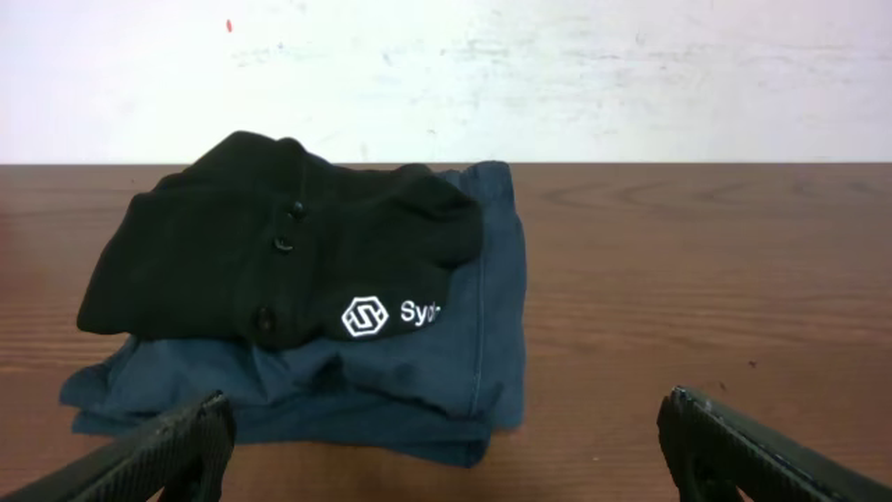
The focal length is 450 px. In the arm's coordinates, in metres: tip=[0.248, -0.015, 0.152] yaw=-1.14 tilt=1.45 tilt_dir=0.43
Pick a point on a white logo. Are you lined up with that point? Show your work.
White logo: at (364, 318)
Where the gripper would land if it went straight down: below the image
Gap right in the image ≈ -0.041 m
Gap up in the image ≈ 0.120 m
Image right, in the arm's axes = (cos(yaw), sin(yaw)) = (cos(-1.14), sin(-1.14)) = (0.418, -0.909)
Image up, in the arm's axes = (-sin(yaw), cos(yaw)) = (0.909, 0.418)
Move = gap right × image right + gap up × image up = -0.041 × (0.418, -0.909) + 0.120 × (0.909, 0.418) = (0.092, 0.087) m
Target = tip + move = (0.248, -0.015) + (0.092, 0.087) = (0.340, 0.072) m
Distance to move = √(0.092² + 0.087²) = 0.127 m
Lined up (within 0.02 m)? 0.127 ≥ 0.02, so no
